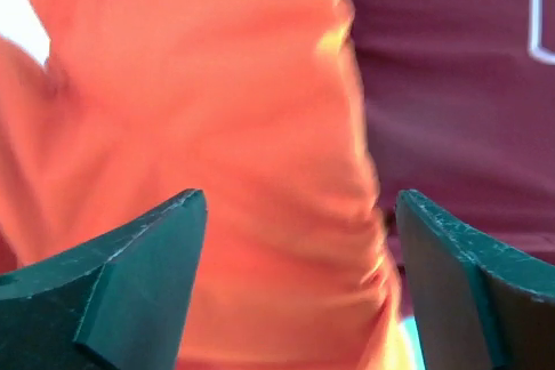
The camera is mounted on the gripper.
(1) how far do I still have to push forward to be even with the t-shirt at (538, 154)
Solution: Roughly 20.1cm ahead of the tips.
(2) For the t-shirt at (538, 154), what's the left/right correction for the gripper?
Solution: Looks like 23.4cm right.
